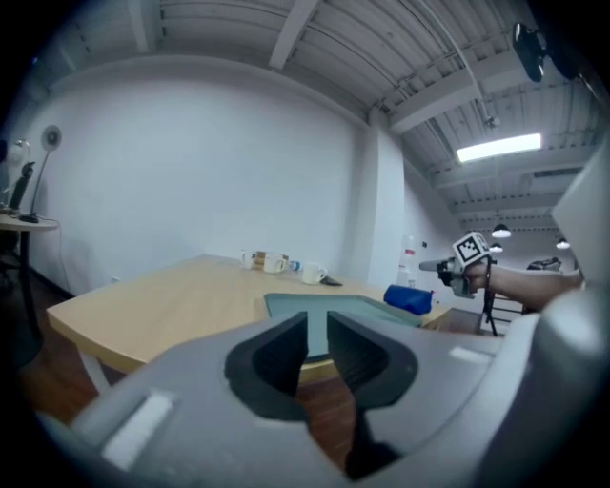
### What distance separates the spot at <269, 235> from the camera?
approx. 1.076 m

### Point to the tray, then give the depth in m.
<367, 305>, 0.409 m

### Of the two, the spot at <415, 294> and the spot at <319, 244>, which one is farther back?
the spot at <319, 244>

